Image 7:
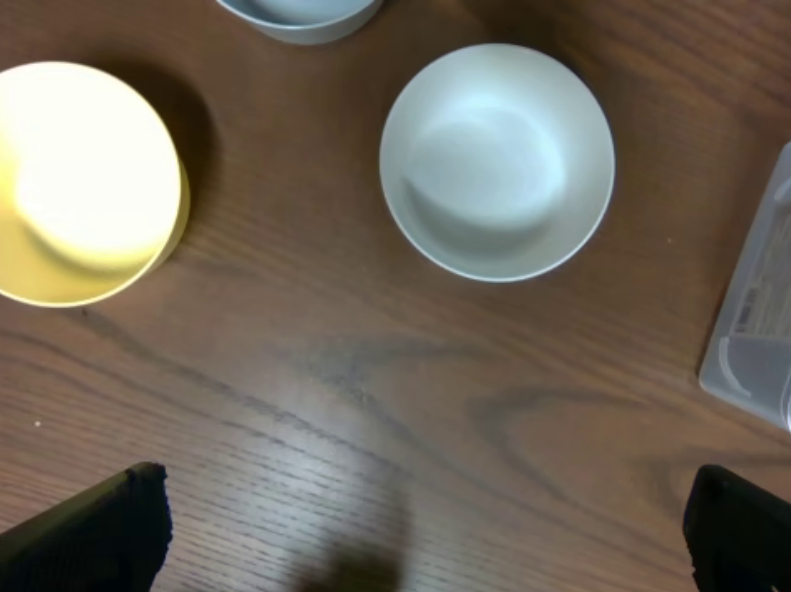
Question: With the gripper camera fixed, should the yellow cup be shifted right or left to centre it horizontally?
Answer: right

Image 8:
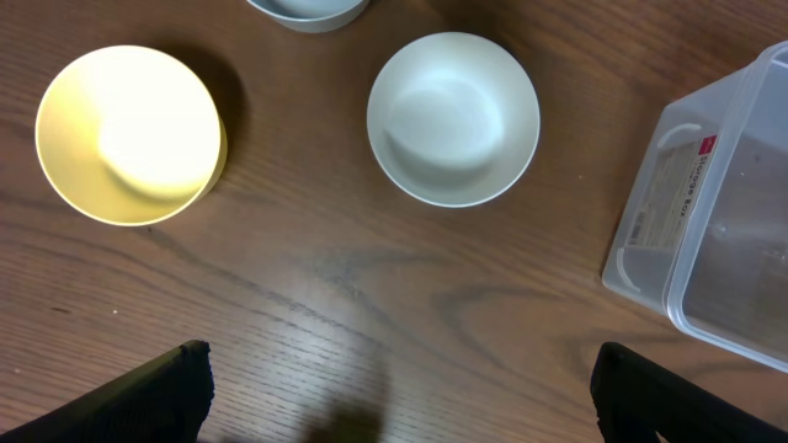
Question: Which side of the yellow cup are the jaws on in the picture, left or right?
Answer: right

